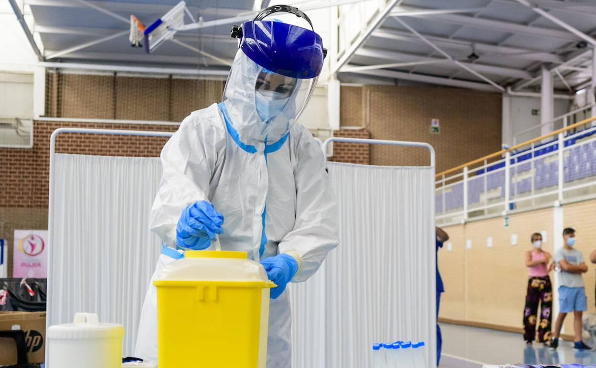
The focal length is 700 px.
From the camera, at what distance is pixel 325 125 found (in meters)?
14.5

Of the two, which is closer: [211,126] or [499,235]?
[211,126]

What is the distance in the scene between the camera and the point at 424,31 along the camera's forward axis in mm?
12922

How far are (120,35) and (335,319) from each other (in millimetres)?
9537

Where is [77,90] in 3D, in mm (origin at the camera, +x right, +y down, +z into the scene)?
(-4320, -1835, 13648)

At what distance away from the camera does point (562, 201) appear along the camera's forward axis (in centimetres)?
957

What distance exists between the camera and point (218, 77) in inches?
532

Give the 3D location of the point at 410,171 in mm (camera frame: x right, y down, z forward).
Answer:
(708, -79, 4375)

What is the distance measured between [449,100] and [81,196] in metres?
12.8

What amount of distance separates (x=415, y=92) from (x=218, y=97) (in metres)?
4.95

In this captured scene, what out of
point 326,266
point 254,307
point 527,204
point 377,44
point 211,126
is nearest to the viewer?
point 254,307

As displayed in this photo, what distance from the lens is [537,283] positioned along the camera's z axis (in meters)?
8.55

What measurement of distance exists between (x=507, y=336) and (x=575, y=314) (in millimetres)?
2059

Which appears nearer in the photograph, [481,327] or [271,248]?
[271,248]

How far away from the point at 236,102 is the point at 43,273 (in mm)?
10863

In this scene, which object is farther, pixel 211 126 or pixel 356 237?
pixel 356 237

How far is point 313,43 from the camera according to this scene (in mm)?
2033

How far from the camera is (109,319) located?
12.5ft

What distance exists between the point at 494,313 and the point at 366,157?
4.20 metres

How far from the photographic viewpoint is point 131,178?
3898 mm

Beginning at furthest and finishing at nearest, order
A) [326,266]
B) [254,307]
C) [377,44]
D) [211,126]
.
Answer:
[377,44] > [326,266] > [211,126] > [254,307]

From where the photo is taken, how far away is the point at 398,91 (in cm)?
1541

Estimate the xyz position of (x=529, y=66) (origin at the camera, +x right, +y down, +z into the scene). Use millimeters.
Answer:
(4817, -2446, 14500)
